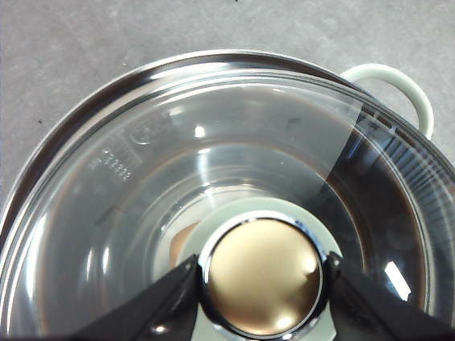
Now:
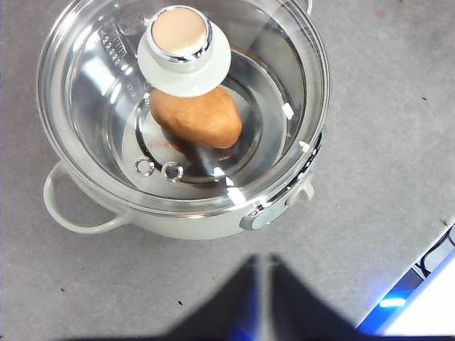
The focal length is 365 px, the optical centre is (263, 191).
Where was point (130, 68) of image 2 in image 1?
[143, 185]
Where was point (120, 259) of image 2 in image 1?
out of view
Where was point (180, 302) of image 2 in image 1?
out of view
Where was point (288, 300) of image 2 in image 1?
on the gripper
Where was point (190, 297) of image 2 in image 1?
out of view
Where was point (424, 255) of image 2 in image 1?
out of view
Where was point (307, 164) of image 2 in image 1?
out of view
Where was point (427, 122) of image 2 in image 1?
out of view
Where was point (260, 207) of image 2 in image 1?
out of view
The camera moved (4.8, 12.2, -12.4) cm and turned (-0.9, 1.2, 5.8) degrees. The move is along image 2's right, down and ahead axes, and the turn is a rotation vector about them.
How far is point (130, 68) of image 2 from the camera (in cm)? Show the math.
Match in image 1: (143, 185)
Lens distortion: small
With the camera's turn undone = (143, 185) rotated by (0.9, -1.2, -5.8) degrees = (134, 192)
Parallax in y = 192 - 68 = 124 px
Pixels from centre = 192 - 191 = 1 px
Depth = (focal length * move down - pixels from centre * move ahead) / parallax = (365 * 12.2 - 1 * (-12.4)) / 124 = (4453 - (-12.4)) / 124 = 4465.4 / 124 = 36.0 cm
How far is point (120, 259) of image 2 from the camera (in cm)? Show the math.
Match in image 1: out of view, so can't triangulate
Depth by eye ≈ 40.9 cm
